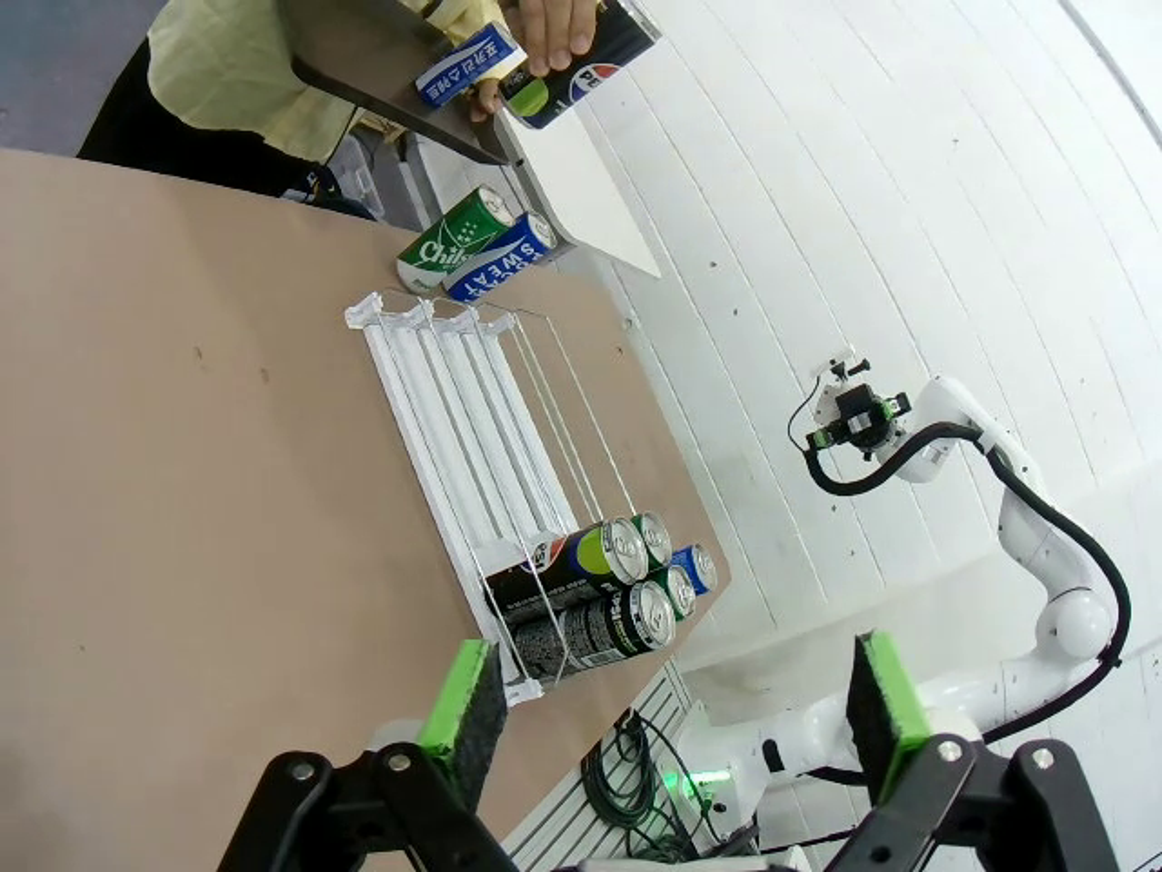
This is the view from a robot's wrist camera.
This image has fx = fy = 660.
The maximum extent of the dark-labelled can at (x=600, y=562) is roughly 13.5 centimetres.
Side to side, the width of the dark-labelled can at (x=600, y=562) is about 5.2 centimetres.
